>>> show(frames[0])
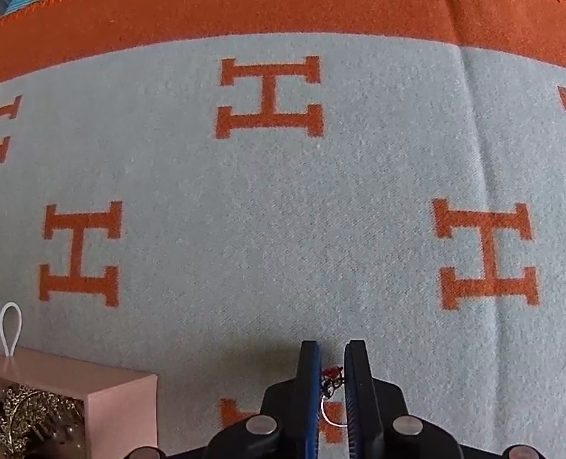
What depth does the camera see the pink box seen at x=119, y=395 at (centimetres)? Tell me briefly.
10.3 centimeters.
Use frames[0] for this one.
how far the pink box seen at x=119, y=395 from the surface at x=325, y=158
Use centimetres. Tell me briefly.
They're about 11.4 centimeters apart.
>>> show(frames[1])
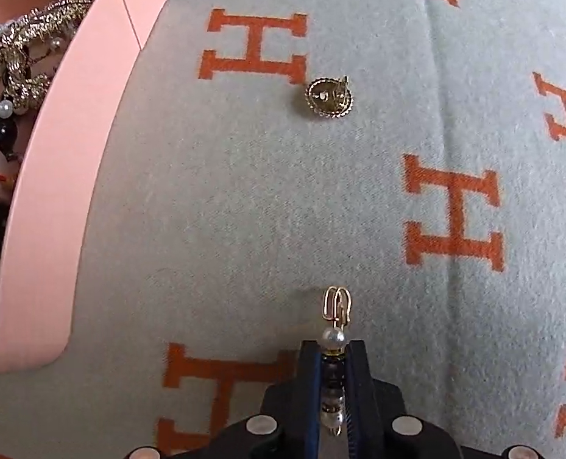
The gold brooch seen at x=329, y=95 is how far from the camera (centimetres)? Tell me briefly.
Estimated at 13.1 centimeters.
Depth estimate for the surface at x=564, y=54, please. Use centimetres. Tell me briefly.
It's roughly 15.3 centimeters from the lens.
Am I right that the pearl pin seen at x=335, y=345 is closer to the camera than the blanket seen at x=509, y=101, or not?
Yep
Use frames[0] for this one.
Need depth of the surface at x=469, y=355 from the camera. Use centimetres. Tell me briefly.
Approximately 12.4 centimeters.
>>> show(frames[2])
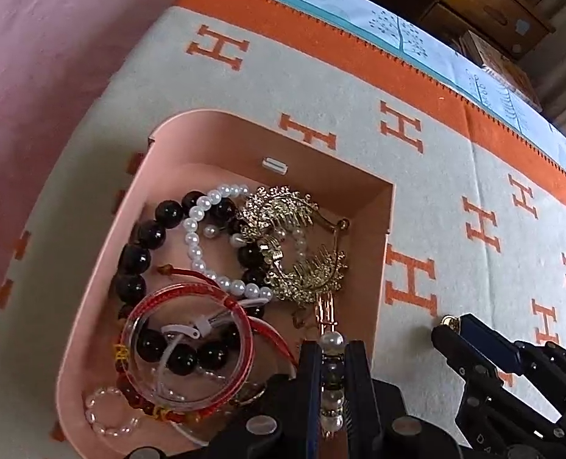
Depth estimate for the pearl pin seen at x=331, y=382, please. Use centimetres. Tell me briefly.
Maybe 11.2 centimeters.
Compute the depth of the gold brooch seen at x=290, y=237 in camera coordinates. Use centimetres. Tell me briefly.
Somewhere near 22.2 centimeters.
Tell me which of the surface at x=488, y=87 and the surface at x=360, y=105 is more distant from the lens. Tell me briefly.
Probably the surface at x=488, y=87.
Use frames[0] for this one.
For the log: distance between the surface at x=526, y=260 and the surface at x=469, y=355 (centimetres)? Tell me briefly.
Straight line: 4.7 centimeters.
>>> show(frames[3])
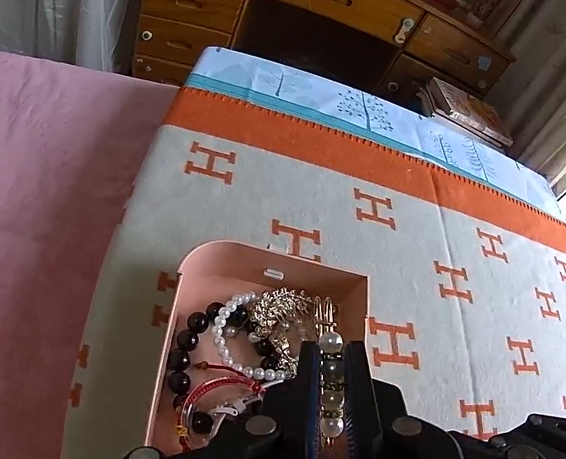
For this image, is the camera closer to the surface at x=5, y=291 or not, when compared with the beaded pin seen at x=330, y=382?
Nope
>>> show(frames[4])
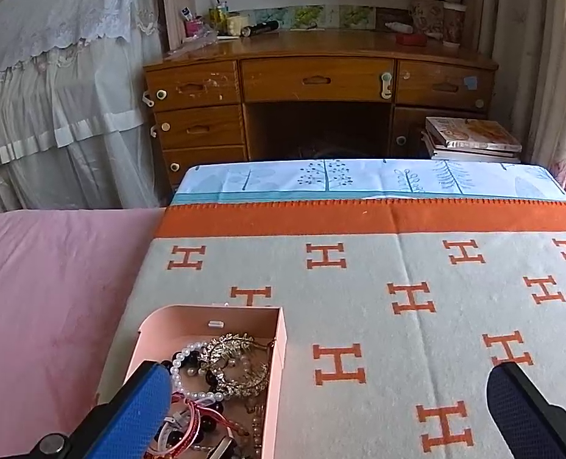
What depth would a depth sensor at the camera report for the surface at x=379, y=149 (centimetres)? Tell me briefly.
Maybe 143.7 centimeters.
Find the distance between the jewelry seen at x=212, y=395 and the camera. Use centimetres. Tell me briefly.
The depth is 29.2 centimeters.
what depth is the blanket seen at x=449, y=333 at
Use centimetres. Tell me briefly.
Roughly 33.8 centimeters from the viewpoint.
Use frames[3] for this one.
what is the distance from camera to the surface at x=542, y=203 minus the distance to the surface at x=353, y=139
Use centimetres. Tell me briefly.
by 9.9 centimeters
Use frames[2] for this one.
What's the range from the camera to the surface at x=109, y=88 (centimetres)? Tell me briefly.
Looks like 22.8 centimeters.
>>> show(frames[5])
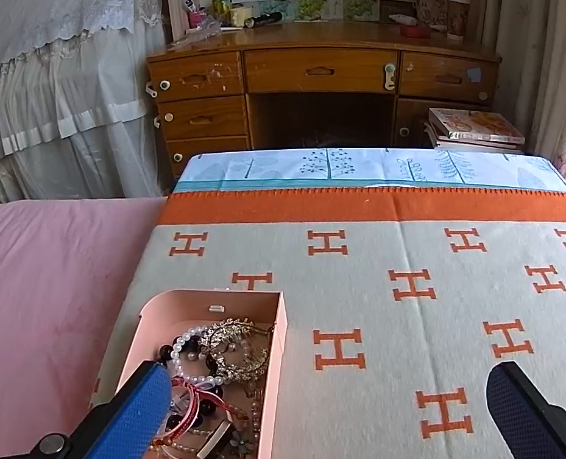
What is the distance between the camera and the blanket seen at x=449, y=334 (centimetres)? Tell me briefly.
The camera is 32.7 centimeters from the blanket seen at x=449, y=334.
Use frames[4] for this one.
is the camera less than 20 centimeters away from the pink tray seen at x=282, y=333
Nope
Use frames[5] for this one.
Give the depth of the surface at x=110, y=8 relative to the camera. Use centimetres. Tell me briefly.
It's about 106.7 centimeters away.
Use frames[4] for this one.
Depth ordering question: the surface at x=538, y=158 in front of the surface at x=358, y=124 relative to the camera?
Yep
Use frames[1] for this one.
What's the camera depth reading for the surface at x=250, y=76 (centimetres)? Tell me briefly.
About 13.3 centimeters from the camera.
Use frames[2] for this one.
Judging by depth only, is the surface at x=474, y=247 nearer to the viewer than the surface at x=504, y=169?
Yep
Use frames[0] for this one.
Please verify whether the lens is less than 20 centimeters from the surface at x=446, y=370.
Yep
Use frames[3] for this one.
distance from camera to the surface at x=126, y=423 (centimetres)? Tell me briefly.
The surface at x=126, y=423 sits about 20.4 centimeters away.
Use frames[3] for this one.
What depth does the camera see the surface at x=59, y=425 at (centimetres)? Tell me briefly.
Looks like 28.0 centimeters.
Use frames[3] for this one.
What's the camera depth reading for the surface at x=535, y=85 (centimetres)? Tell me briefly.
Looks like 88.0 centimeters.
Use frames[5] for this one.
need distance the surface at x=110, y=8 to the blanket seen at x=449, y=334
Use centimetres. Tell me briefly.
Straight line: 140.5 centimeters.
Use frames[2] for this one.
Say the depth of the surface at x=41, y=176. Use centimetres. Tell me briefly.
It's roughly 31.0 centimeters from the lens.
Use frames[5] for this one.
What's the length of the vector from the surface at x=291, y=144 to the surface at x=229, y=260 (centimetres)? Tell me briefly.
Roughly 117.1 centimeters.
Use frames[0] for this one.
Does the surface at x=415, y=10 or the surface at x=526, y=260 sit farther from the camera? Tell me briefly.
The surface at x=415, y=10 is farther.
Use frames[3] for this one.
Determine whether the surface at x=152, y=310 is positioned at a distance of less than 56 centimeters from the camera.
Yep
